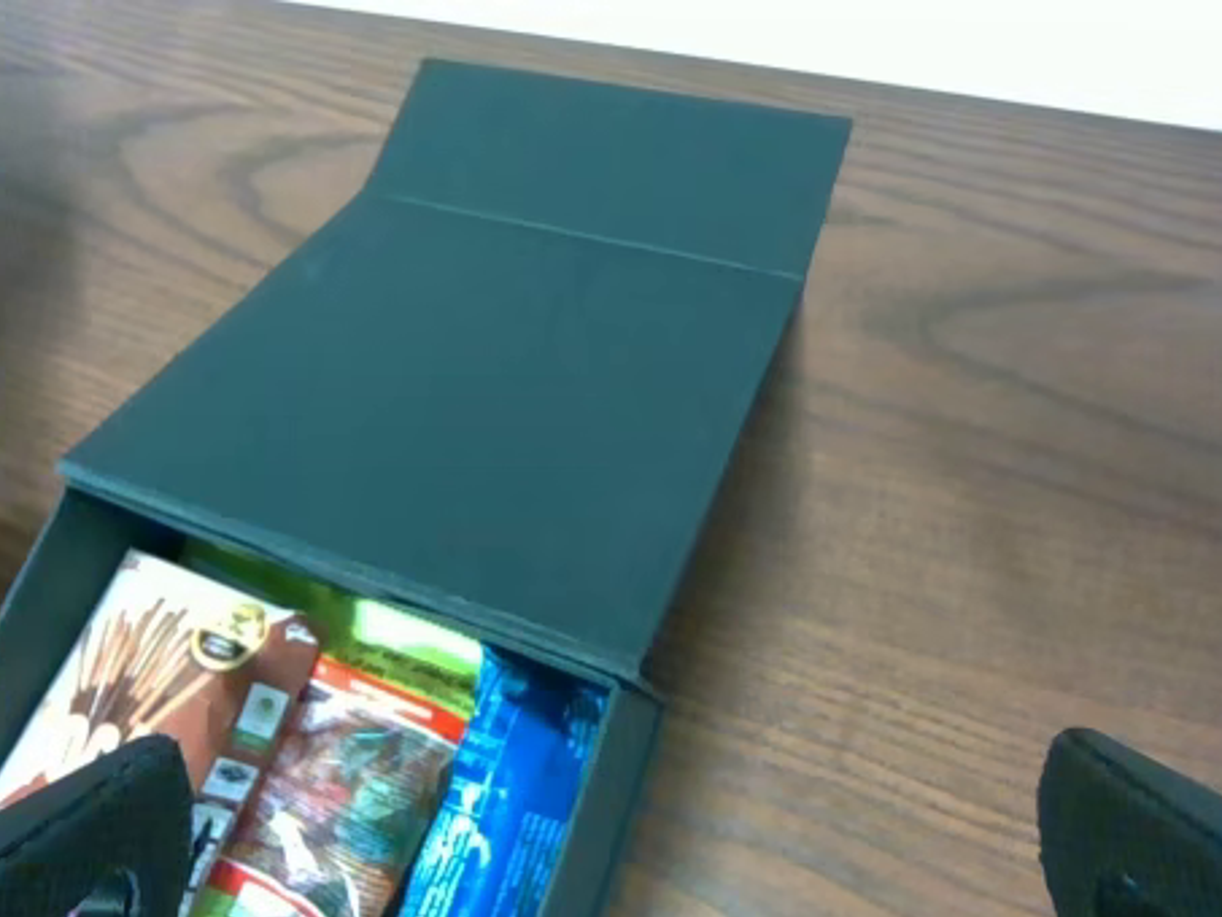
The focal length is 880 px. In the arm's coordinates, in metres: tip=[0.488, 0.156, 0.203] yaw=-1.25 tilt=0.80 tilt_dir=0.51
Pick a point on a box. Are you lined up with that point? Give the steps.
Box: at (438, 427)
Spot straight below the gripper: (727, 801)
Error right in the picture ≈ -0.086 m
Error up in the picture ≈ 0.116 m
Picture right, in the arm's axes = (cos(yaw), sin(yaw)) = (cos(-1.25), sin(-1.25)) = (0.315, -0.949)
Picture up, in the arm's axes = (-sin(yaw), cos(yaw)) = (0.949, 0.315)
Move = error right × picture right + error up × picture up = -0.086 × (0.315, -0.949) + 0.116 × (0.949, 0.315) = (0.083, 0.118) m
New position = tip + move = (0.488, 0.156) + (0.083, 0.118) = (0.571, 0.274) m
Length of the move = √(0.083² + 0.118²) = 0.144 m
Lined up (within 0.02 m)? 0.144 ≥ 0.02, so no
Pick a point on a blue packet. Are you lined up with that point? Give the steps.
Blue packet: at (492, 845)
Spot straight below the gripper: (727, 801)
Error right in the picture ≈ -0.067 m
Error up in the picture ≈ -0.012 m
Picture right, in the arm's axes = (cos(yaw), sin(yaw)) = (cos(-1.25), sin(-1.25)) = (0.315, -0.949)
Picture up, in the arm's axes = (-sin(yaw), cos(yaw)) = (0.949, 0.315)
Move = error right × picture right + error up × picture up = -0.067 × (0.315, -0.949) + (-0.012) × (0.949, 0.315) = (-0.032, 0.060) m
New position = tip + move = (0.488, 0.156) + (-0.032, 0.060) = (0.456, 0.216) m
Length of the move = √((-0.032)² + 0.060²) = 0.068 m
Lined up (within 0.02 m)? 0.068 ≥ 0.02, so no
